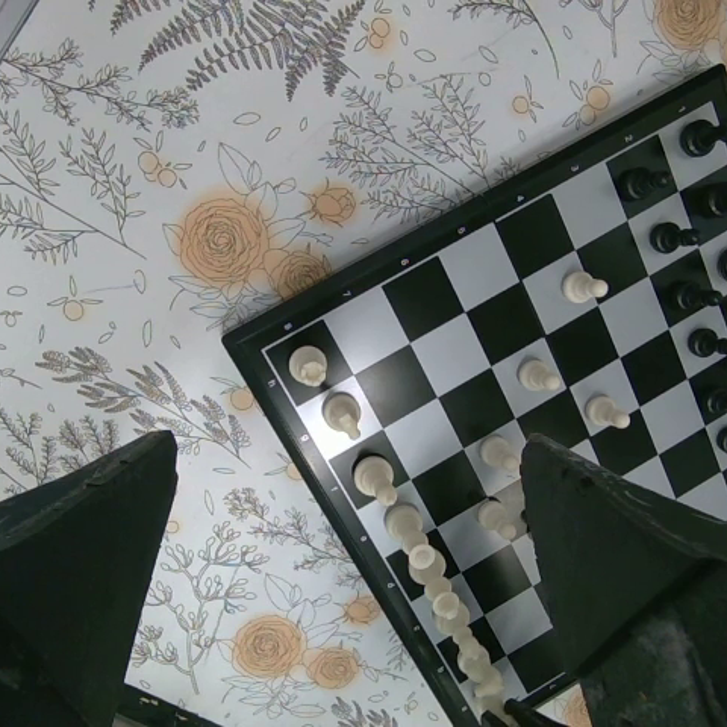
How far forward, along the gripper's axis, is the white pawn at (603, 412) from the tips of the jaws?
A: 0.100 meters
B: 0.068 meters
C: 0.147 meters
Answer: A: 0.100 meters
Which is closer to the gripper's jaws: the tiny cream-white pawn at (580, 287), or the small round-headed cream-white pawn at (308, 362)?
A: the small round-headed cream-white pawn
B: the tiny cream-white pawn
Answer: A: the small round-headed cream-white pawn
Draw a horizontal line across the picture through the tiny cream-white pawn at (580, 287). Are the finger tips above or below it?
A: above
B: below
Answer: B: below
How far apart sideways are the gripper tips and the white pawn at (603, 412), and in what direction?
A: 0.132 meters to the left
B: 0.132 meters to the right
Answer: B: 0.132 meters to the right
